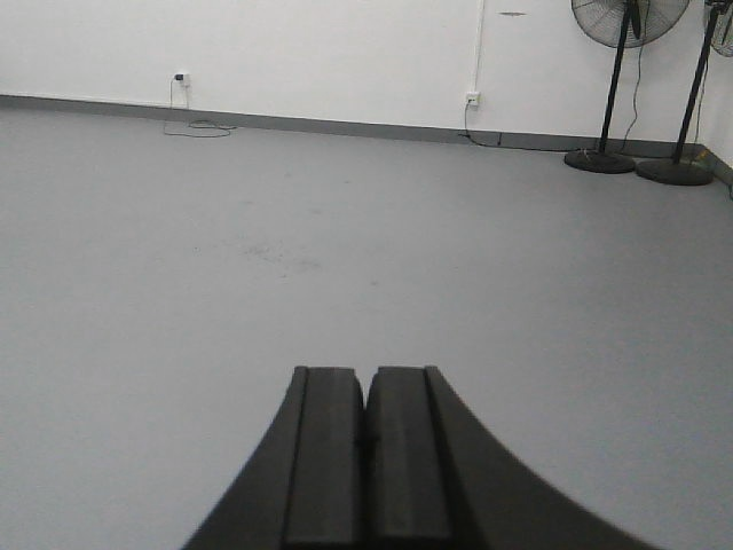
Q1. Verify: the white wall located at (322,47) has smaller depth from the camera than the grey floor located at (345,264). Answer yes or no.
A1. no

Q2. How far away does the spot at pixel (182,47) sit from the point where this was shot?
A2. 3.92 m

Q3. Give me the depth of the spot at pixel (281,437).
A3. 0.12 m

Q4. From this vantage point, how far off is the spot at pixel (696,391)?
A4. 1.52 m

Q5. does the spot at pixel (109,276) exceed 3.6 m in distance from the camera
Answer yes or no.
A5. no

Q6. what depth is the spot at pixel (101,163) at
A6. 3.23 m

Q7. I want to know how far the spot at pixel (688,111) is from the camera.
A7. 3.05 m

